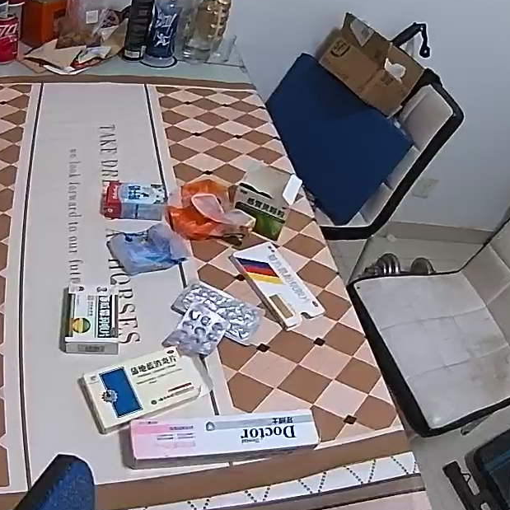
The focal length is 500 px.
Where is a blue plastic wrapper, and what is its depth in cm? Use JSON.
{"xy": [142, 251], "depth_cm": 65.4}
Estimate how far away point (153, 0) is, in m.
0.89
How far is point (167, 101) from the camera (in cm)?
91.9
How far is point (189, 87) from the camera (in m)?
0.98
